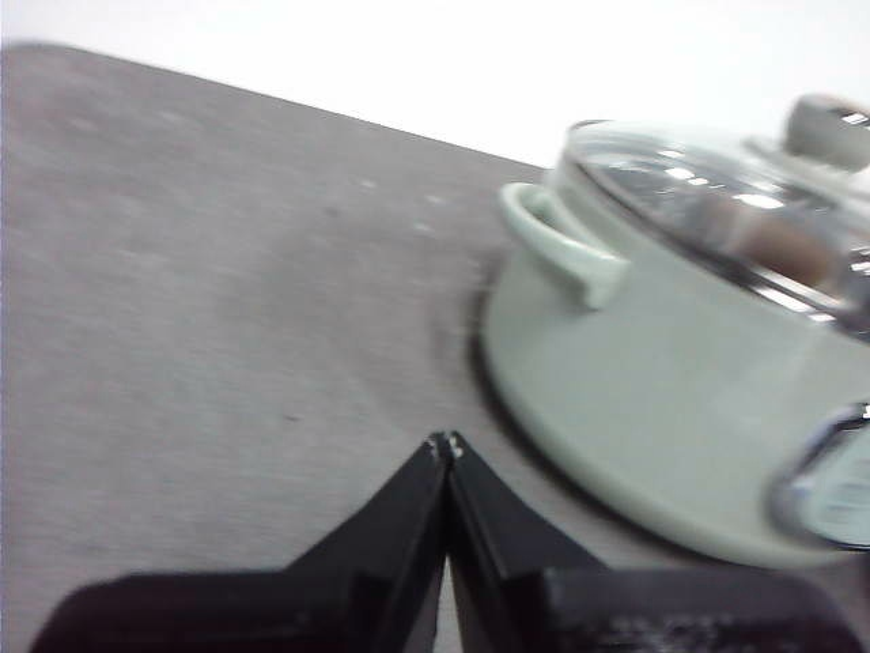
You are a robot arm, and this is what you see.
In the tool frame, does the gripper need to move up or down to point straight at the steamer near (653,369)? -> Down.
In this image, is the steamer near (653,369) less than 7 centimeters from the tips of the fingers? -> Nope.
